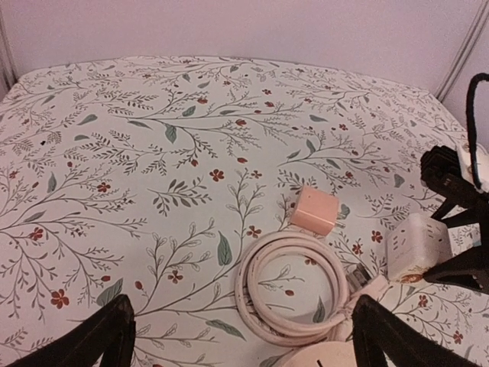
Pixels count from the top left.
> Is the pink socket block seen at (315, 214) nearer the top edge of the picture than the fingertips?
Yes.
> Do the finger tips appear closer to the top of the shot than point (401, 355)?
Yes.
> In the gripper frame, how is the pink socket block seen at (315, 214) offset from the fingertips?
Right: 7.0 cm, down: 4.6 cm, forward: 14.6 cm.
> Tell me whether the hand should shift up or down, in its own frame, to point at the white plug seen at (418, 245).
Down.
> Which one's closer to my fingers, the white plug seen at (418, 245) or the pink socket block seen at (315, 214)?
The pink socket block.
